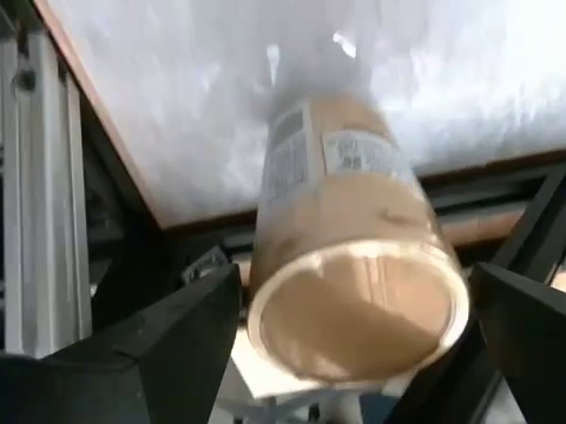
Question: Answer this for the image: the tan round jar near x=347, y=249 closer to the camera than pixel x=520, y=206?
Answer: yep

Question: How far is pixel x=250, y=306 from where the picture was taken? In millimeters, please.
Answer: 99

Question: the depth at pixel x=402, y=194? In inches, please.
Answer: 4.1

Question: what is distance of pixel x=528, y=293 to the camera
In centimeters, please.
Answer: 7.7

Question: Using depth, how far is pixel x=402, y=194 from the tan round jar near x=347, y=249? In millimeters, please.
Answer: 28

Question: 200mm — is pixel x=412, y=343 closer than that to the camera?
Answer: yep

